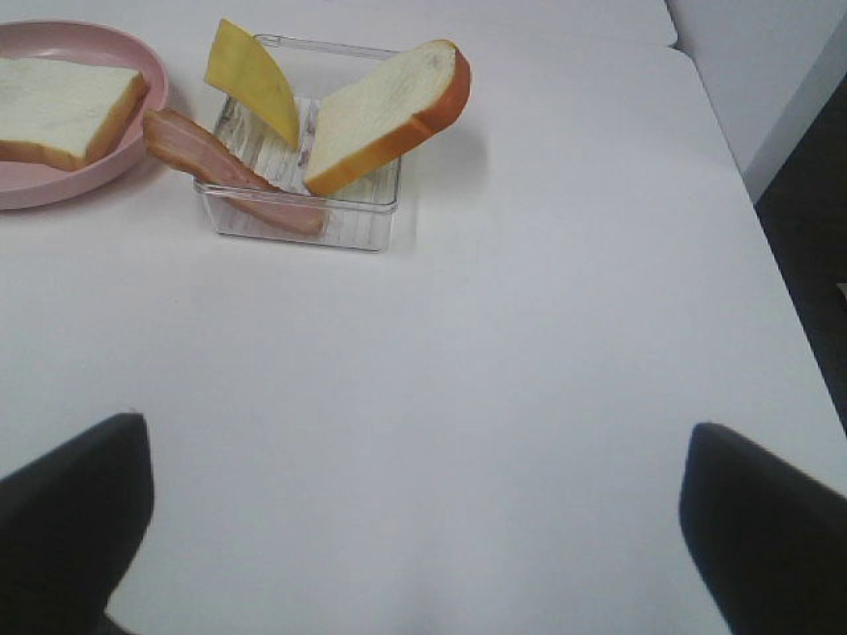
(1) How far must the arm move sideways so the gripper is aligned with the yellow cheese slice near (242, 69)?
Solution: left by 12.4 cm
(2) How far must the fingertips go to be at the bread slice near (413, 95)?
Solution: about 36.3 cm
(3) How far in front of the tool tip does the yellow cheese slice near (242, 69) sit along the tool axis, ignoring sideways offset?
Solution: about 41.9 cm
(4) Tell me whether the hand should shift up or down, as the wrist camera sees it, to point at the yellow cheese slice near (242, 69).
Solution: up
